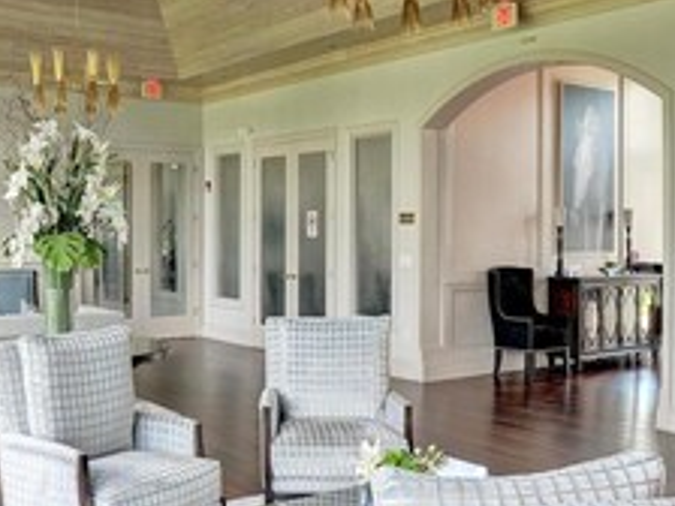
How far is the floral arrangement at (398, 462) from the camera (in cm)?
276.5
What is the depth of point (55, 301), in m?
4.902
